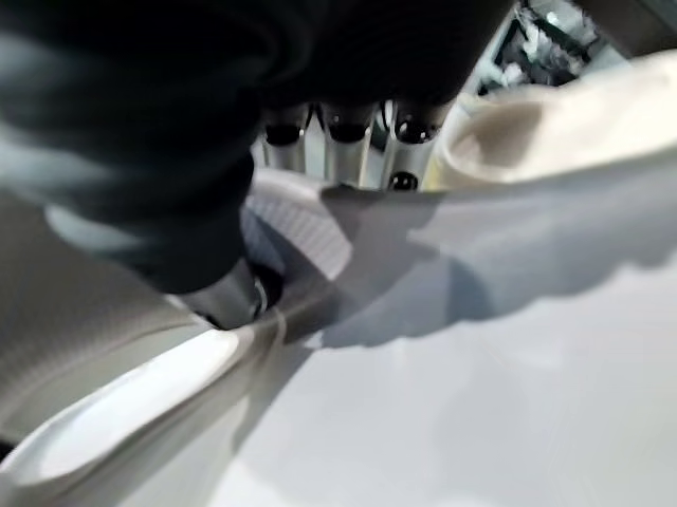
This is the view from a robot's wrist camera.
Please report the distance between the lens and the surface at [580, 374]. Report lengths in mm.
94 millimeters.
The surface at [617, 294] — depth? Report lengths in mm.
93 millimeters.
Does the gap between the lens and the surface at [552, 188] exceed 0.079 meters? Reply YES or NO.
YES.
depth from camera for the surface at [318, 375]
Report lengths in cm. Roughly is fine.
10 centimeters.
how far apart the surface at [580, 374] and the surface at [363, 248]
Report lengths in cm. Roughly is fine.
7 centimeters.
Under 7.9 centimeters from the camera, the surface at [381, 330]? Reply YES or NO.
NO.
